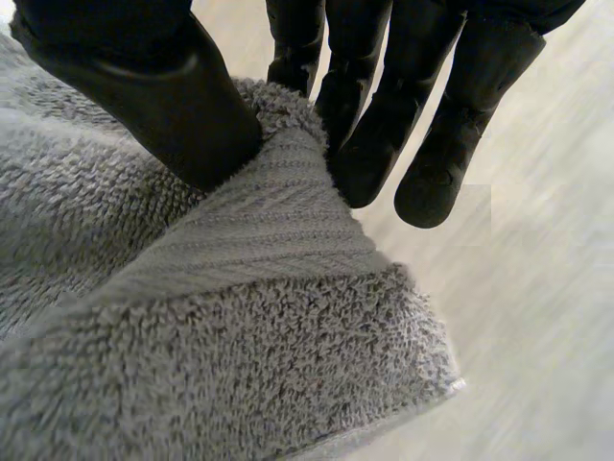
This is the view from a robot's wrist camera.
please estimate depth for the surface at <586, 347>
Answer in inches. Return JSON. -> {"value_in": 17.8}
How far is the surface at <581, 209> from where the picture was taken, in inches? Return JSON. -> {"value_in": 19.4}
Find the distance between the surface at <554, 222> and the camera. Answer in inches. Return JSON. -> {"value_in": 19.5}
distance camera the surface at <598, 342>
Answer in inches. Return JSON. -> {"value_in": 17.8}
